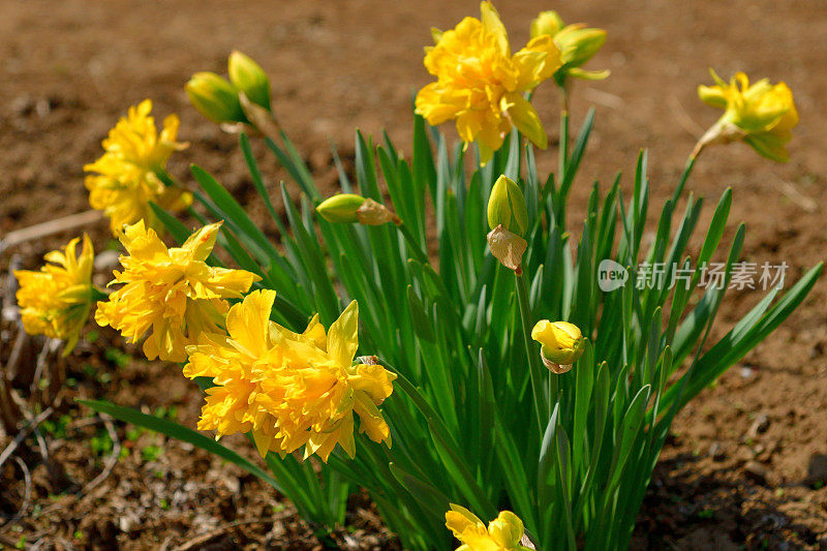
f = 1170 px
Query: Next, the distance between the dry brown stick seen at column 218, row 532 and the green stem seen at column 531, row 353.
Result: 0.238 meters.
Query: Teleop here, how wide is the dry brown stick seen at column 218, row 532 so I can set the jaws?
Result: 0.004 meters.
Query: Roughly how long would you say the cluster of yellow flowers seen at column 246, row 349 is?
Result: 0.135 meters.
